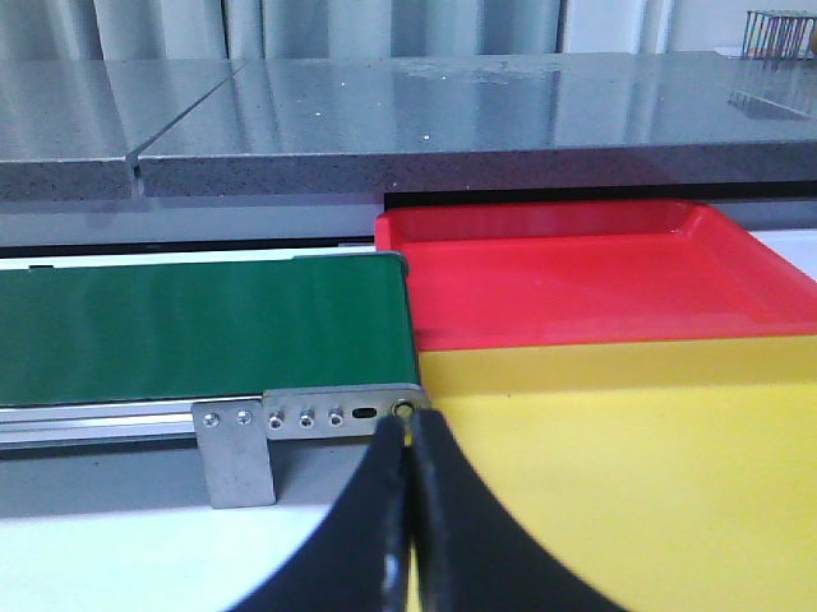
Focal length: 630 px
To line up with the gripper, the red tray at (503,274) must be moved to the left in this image.
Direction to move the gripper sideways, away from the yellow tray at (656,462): left.
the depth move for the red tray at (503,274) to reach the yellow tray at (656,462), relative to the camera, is closer
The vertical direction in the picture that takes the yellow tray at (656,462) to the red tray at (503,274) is up.
